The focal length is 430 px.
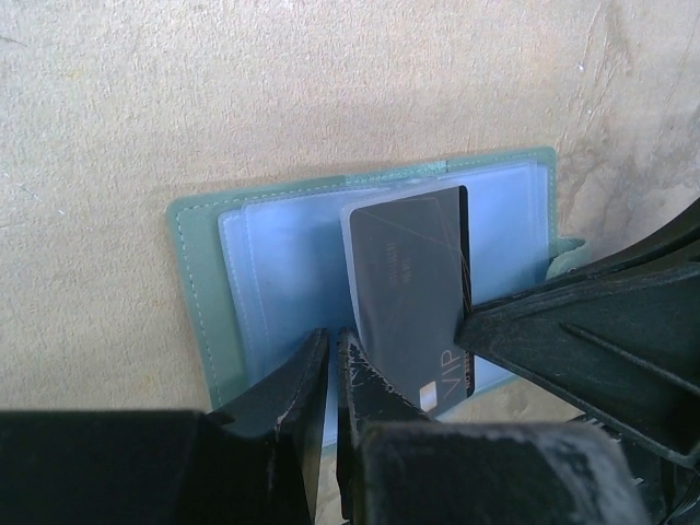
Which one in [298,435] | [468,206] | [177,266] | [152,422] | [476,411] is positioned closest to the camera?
[152,422]

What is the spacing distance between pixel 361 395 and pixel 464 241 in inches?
3.56

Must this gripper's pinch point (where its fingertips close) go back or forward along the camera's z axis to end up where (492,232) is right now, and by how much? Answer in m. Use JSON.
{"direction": "forward", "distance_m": 0.030}

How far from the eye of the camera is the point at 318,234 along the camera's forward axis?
5.80 inches

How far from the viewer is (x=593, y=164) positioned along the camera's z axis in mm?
202

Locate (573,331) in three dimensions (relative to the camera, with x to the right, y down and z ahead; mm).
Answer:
(76, 23, 146)

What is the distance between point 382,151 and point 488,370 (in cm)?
10.9

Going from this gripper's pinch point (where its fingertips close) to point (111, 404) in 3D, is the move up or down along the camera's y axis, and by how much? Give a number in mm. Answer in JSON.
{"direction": "down", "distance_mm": 18}

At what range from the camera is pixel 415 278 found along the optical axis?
15.2cm

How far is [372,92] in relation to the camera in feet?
0.491

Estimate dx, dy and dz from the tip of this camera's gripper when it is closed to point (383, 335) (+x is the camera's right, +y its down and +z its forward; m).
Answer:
(0.018, 0.000, 0.004)

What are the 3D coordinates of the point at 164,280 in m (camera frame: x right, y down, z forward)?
(-0.059, 0.004, 0.131)

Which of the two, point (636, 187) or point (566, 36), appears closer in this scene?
point (566, 36)

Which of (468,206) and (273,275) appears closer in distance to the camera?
(273,275)

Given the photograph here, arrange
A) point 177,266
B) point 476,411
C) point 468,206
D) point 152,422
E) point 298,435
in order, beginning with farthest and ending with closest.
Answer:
1. point 476,411
2. point 468,206
3. point 177,266
4. point 298,435
5. point 152,422

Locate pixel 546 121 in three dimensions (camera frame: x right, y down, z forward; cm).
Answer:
(8.4, -6.3, 18.5)

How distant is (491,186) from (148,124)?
0.129 meters

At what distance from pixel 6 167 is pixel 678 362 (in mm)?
207

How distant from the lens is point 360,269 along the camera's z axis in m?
0.144

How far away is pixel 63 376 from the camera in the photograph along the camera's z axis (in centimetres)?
12.4

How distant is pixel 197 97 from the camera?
12.7 centimetres

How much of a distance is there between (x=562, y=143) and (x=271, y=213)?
0.450 feet

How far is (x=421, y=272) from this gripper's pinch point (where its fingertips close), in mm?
39

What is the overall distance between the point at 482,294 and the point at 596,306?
0.151 ft

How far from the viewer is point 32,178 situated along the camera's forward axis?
11.3cm

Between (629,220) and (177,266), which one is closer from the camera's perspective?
(177,266)

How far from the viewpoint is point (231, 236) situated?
136 millimetres
